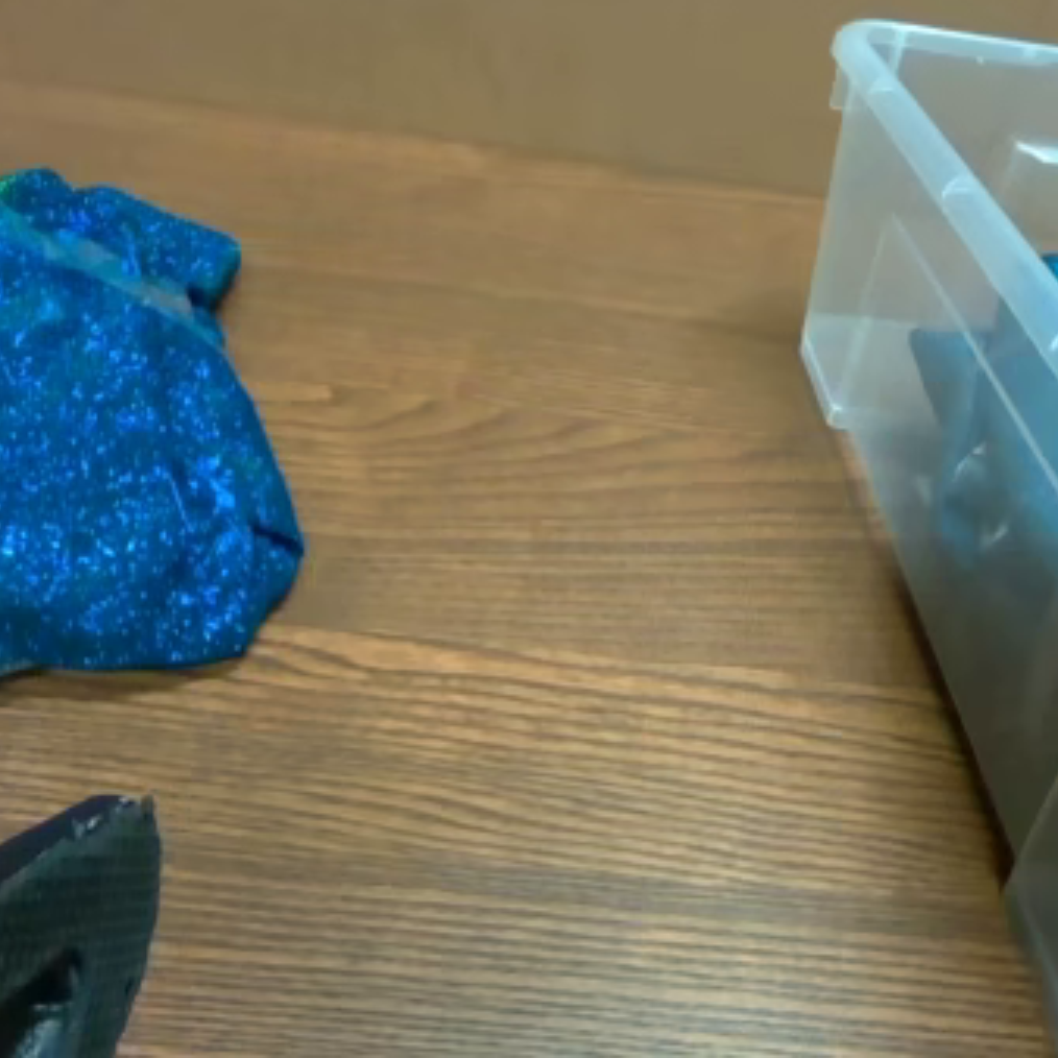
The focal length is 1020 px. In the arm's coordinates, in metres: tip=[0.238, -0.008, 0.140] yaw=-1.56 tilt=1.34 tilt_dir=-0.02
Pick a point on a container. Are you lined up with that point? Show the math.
Container: at (1028, 151)
Where the gripper would land, going straight down: below the image
Offset right in the image ≈ 0.171 m
Offset up in the image ≈ 0.373 m
Image right, in the arm's axes = (cos(yaw), sin(yaw)) = (cos(-1.56), sin(-1.56)) = (0.011, -1.000)
Image up, in the arm's axes = (-sin(yaw), cos(yaw)) = (1.000, 0.011)
Move = offset right × image right + offset up × image up = 0.171 × (0.011, -1.000) + 0.373 × (1.000, 0.011) = (0.375, -0.167) m
Goal = tip + move = (0.238, -0.008) + (0.375, -0.167) = (0.613, -0.175) m
Distance to move = √(0.375² + (-0.167)²) = 0.411 m
Lined up (within 0.02 m)? 0.411 ≥ 0.02, so no
